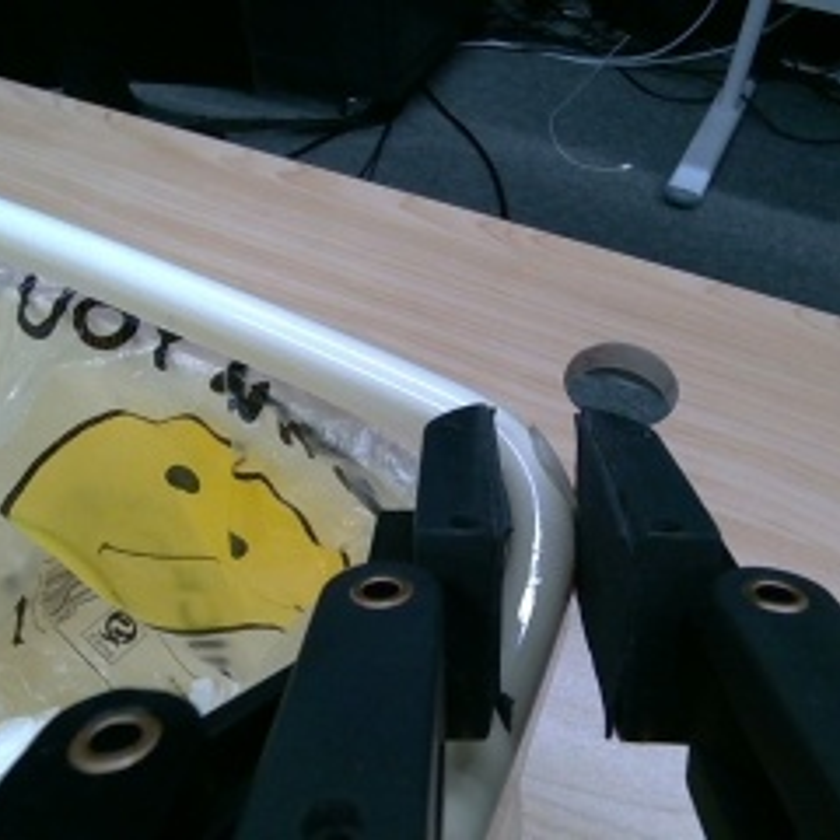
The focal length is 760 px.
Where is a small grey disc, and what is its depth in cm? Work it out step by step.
Position in the image: (621, 379)
Opposite edges: (570, 367), (678, 395)
Apparent span = sqrt((678 - 570)^2 + (395 - 367)^2) = 112 px
True span ≈ 4.9 cm
Distance = focal length * true span / apparent span = 760 * 4.9 / 112 = 33.3 cm
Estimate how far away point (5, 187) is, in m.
0.42
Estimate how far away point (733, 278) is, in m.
1.35
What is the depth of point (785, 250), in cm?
139.5
